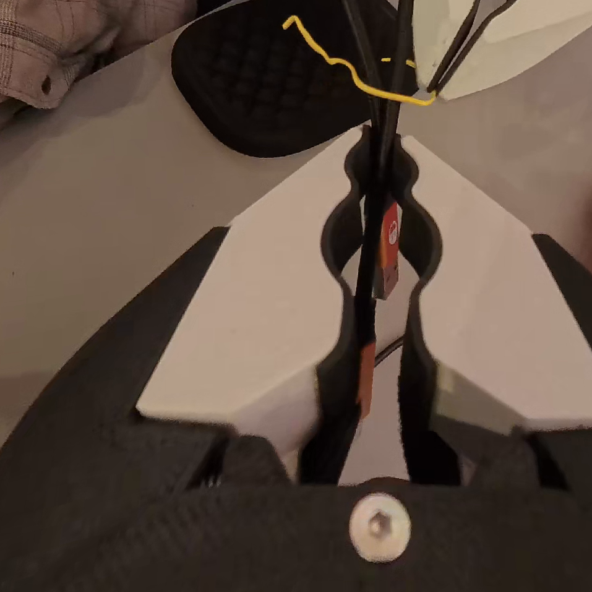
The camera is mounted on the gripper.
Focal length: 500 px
| the spot at pixel (106, 317) depth estimate | 29.3 centimetres |
| distance from camera to the spot at pixel (587, 110) | 36.1 centimetres |
| measured depth of the spot at pixel (119, 279) | 29.8 centimetres |
